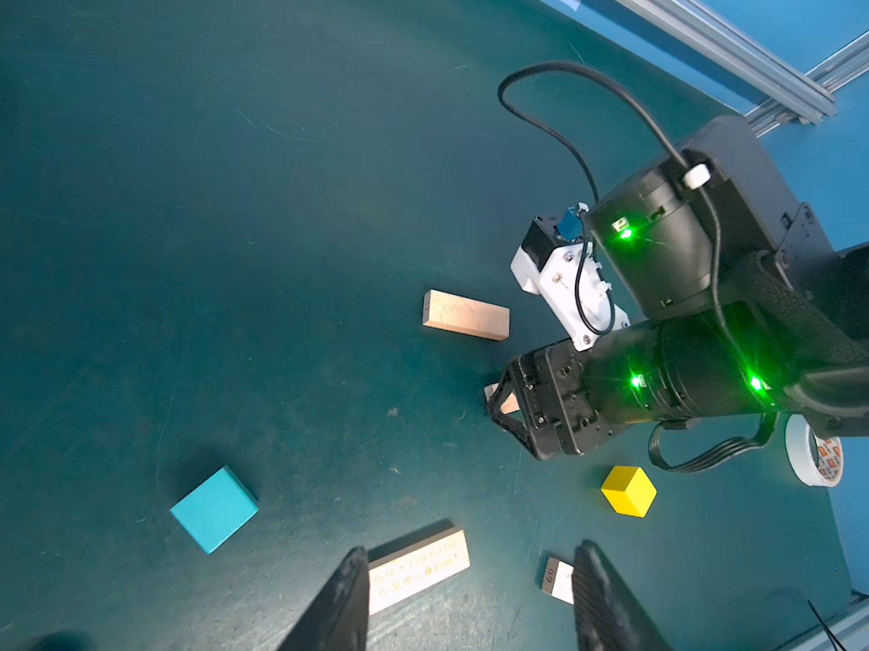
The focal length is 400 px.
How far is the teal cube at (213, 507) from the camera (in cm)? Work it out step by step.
Physical size ~ 3.0 cm
Edges: (197, 487), (234, 531)
Apparent size = sqrt((234 - 197)**2 + (531 - 487)**2) = 57 px
Distance = focal length * physical size / apparent size = 400 * 3.0 / 57 = 21.1 cm
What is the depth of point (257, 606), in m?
0.236
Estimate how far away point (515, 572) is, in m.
0.318
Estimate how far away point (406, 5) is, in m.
0.382
